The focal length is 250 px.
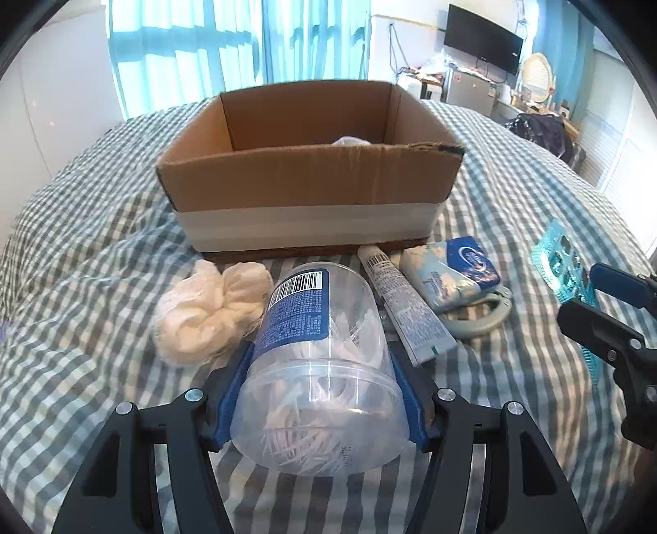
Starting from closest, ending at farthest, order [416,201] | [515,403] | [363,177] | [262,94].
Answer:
[515,403], [363,177], [416,201], [262,94]

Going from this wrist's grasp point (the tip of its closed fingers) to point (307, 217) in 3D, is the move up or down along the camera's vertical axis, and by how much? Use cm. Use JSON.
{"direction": "up", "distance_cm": 8.1}

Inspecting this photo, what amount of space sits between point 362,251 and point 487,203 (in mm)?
185

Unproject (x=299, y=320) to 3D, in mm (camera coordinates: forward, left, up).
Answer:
(88, 7, -14)

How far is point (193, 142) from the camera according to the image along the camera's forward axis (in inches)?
7.08

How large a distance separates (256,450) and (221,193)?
0.148 metres

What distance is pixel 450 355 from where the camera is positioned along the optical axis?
15.6cm

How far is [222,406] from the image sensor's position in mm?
69

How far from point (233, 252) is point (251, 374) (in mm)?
147

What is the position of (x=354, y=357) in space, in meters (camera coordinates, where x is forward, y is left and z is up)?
(0.077, -0.011, -0.024)

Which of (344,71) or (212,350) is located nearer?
(212,350)

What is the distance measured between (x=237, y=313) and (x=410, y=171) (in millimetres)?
142

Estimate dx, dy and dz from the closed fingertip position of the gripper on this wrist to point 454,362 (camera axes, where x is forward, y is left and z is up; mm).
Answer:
(22, -95, -22)

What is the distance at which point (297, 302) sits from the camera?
9.8cm

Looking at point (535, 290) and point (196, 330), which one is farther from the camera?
point (535, 290)

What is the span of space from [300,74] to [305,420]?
243.6 centimetres

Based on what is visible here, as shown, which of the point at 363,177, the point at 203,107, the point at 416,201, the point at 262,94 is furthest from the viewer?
the point at 203,107

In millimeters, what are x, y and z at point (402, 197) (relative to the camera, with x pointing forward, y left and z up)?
(167, -59, 60)

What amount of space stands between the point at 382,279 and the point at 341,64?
232.8 cm

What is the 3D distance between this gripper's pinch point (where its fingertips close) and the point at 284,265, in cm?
10.1

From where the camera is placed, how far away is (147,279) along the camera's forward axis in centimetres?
19.0

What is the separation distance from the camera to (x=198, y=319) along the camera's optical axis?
121 mm

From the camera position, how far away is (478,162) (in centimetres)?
29.4

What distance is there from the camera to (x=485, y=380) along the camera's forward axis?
0.462ft

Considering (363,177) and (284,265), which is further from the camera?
(284,265)

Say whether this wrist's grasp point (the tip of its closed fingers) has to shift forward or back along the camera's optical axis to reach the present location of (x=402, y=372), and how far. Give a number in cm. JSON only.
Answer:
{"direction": "back", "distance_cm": 4.4}

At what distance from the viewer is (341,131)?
0.938 ft
